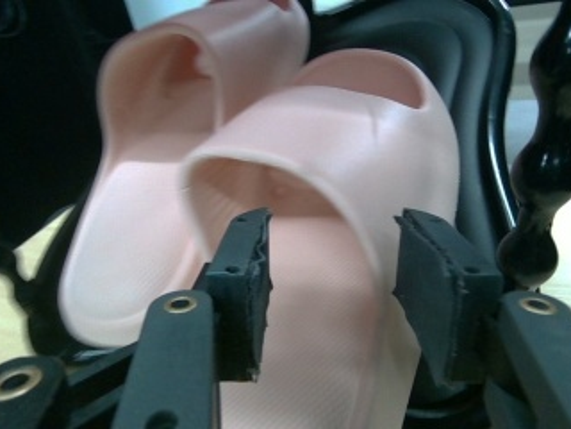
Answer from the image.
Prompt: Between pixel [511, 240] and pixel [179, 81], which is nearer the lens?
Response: pixel [511, 240]

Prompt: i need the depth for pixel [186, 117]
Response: roughly 25.4 cm

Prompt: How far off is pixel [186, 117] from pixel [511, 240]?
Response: roughly 20.6 cm

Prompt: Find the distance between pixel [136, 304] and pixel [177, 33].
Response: roughly 14.5 cm

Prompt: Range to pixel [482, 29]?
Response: roughly 25.0 cm

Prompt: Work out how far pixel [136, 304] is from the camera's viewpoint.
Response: roughly 18.2 cm

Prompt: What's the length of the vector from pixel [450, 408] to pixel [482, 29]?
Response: roughly 23.3 cm

